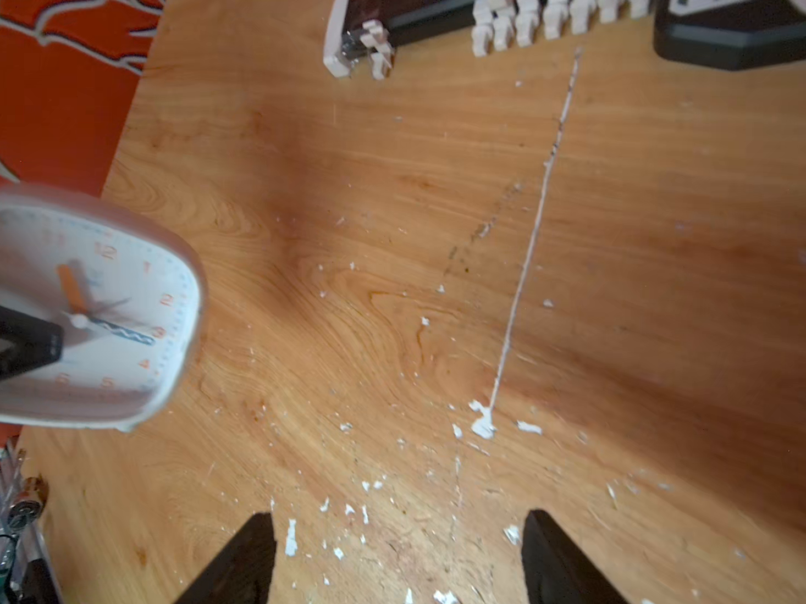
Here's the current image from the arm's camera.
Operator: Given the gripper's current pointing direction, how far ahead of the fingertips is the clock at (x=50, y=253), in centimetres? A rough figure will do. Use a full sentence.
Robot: The approach-axis offset between the TCP and the clock at (x=50, y=253) is 10 cm.
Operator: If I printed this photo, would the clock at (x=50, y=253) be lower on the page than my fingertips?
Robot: No.
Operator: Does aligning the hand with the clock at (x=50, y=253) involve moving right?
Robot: no
